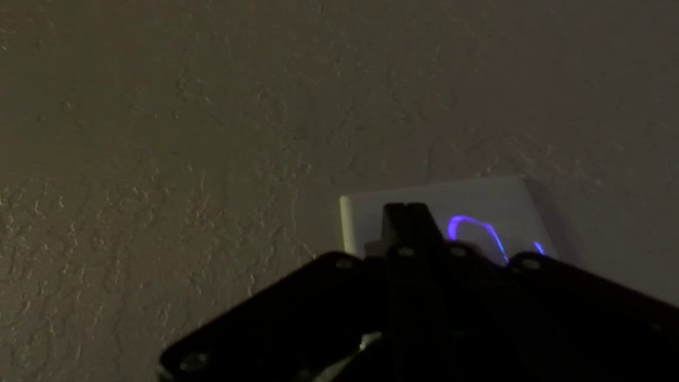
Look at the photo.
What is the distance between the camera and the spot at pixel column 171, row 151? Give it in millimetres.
225 mm.
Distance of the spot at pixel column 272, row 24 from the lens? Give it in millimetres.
284 mm.
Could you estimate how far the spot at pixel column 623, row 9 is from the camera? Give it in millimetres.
263 mm.
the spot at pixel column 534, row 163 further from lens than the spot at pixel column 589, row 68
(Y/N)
N.
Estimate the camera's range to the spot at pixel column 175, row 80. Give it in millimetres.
259 mm.
